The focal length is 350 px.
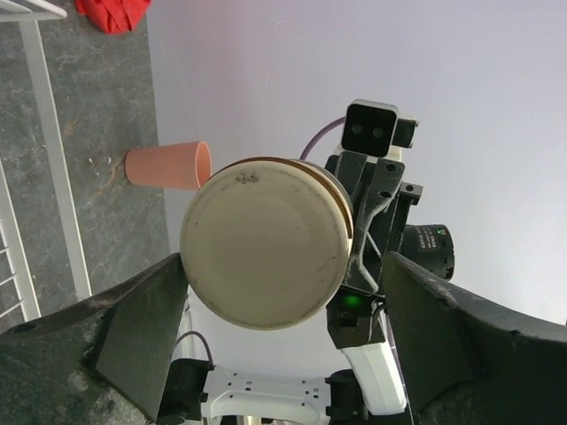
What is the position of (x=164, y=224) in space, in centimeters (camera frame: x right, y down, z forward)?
(-26.7, 2.7, 74.0)

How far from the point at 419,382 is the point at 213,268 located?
0.257 feet

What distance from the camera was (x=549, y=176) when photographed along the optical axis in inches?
27.81

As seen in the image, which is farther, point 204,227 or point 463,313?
point 204,227

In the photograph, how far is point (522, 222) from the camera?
73.7 cm

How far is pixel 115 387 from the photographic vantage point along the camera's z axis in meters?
0.085

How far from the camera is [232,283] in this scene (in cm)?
12.8

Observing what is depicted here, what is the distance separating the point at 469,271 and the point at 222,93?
674 millimetres

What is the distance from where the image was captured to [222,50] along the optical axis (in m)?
0.708

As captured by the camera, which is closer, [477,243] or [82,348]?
[82,348]

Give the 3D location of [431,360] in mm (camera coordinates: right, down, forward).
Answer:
(40, 42, 97)

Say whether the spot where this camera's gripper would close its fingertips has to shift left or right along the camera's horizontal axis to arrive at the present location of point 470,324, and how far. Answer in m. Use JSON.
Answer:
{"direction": "right", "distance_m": 0.043}

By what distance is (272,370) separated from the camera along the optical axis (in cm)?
90.9

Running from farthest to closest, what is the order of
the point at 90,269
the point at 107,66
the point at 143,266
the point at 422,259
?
the point at 143,266 → the point at 107,66 → the point at 90,269 → the point at 422,259

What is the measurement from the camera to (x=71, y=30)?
44.7 cm

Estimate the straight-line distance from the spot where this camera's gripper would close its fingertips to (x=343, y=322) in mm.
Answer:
250

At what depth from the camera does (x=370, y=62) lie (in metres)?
0.689

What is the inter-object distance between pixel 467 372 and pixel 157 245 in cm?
70.1

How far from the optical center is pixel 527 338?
60 millimetres

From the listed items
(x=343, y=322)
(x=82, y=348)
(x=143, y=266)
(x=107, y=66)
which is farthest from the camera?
(x=143, y=266)

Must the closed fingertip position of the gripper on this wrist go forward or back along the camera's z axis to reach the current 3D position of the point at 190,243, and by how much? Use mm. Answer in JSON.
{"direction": "back", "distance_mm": 21}

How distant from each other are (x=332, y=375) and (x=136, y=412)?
515 millimetres

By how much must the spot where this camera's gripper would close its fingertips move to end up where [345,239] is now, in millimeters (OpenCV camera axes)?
(22, -10, -28)

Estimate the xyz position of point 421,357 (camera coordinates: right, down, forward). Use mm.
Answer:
(40, 44, 104)

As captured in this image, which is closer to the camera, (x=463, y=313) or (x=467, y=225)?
(x=463, y=313)

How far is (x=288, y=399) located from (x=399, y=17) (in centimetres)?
71.0

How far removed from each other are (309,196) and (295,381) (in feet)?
1.670
